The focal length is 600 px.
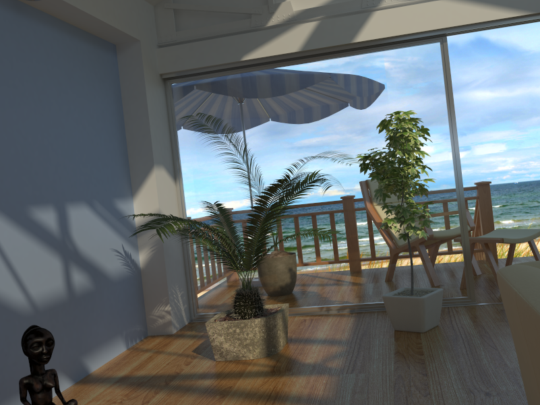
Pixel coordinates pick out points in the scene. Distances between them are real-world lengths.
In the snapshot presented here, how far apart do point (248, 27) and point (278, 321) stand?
2284 millimetres

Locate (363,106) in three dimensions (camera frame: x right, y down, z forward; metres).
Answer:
(0.70, -0.72, 4.51)

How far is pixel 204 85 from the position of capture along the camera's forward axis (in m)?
4.76

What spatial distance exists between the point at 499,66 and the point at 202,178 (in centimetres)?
756

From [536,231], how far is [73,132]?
3.66 meters

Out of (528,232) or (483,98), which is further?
(483,98)

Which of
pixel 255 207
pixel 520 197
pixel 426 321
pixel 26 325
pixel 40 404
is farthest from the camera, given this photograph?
pixel 520 197

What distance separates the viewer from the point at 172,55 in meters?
4.67

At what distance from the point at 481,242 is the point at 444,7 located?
1.84 metres

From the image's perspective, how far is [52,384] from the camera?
2617 mm

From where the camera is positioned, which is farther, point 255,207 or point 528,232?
point 528,232

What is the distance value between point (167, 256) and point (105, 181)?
0.78 metres

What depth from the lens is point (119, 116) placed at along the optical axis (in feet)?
14.4

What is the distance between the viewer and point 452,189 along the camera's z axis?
4.41m

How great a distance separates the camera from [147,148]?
443 centimetres

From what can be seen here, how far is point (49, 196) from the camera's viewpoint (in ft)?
11.2

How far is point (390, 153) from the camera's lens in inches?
148

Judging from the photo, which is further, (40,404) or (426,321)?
(426,321)

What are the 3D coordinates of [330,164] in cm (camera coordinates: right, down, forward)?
(46, -30, 458)

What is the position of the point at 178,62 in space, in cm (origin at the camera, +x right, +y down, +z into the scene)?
(-72, -110, 467)

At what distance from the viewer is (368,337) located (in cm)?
378

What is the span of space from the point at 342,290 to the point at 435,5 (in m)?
2.20

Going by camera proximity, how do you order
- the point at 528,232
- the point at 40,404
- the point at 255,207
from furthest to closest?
the point at 528,232
the point at 255,207
the point at 40,404
